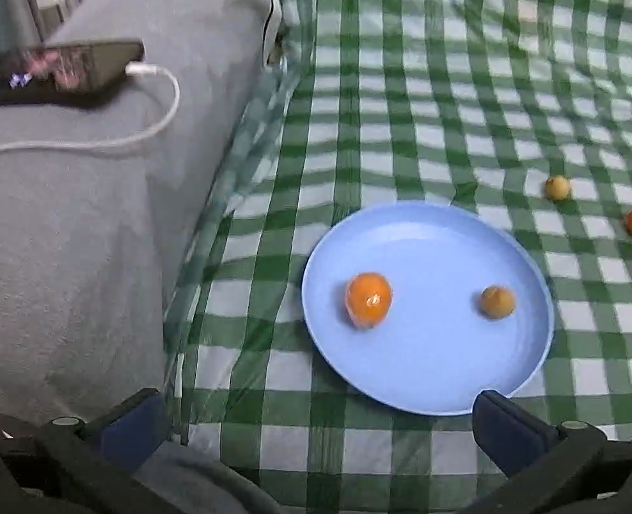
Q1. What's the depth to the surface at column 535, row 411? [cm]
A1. 31.1 cm

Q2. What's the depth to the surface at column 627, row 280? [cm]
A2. 38.5 cm

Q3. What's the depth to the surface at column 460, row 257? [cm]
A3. 39.2 cm

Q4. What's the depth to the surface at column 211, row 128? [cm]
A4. 39.3 cm

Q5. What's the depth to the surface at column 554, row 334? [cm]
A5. 34.9 cm

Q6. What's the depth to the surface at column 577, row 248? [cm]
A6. 41.3 cm

